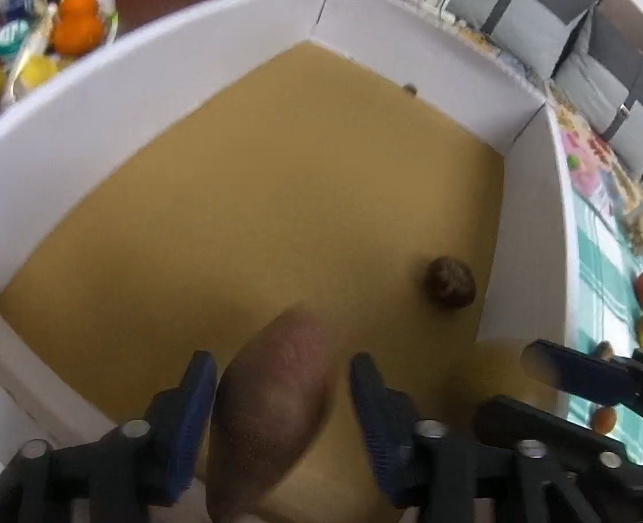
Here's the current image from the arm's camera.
* **camera-to-surface at (132, 458) distance:** 60 mm
* **depth diff the surface at (538, 118) - the box near (193, 80):** 78 mm
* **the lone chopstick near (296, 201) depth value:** lone chopstick not found
* **brown fruit pixel:** (273, 407)
